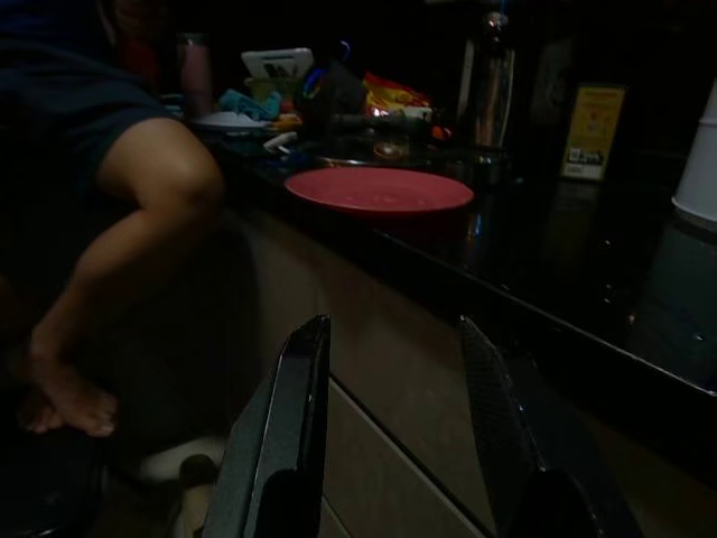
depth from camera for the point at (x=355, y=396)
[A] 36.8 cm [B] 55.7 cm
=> B
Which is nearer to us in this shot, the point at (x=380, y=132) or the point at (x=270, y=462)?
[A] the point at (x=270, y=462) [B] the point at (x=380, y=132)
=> A
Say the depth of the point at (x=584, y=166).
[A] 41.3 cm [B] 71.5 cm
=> B
